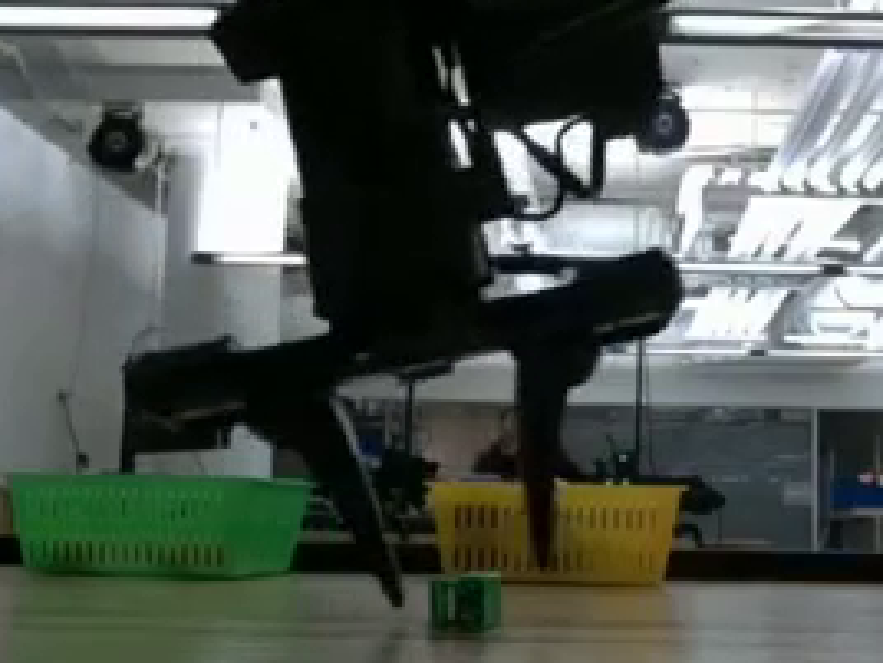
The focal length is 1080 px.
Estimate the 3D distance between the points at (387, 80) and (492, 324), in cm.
8.9
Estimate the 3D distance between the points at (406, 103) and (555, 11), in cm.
5.9
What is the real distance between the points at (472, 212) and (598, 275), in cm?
6.1
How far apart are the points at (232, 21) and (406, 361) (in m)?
0.133
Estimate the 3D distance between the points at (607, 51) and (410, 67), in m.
0.068
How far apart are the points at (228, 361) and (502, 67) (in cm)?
13.5
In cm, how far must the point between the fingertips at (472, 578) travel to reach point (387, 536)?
3.2
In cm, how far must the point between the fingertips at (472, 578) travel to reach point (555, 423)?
6.0
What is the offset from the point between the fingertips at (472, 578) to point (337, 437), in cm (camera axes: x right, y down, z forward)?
-4.3, -4.8, -1.3
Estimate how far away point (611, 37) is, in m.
0.369
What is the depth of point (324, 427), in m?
0.349
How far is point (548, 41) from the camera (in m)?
0.367
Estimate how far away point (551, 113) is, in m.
0.389
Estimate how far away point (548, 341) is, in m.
0.349
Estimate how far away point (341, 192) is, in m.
0.296
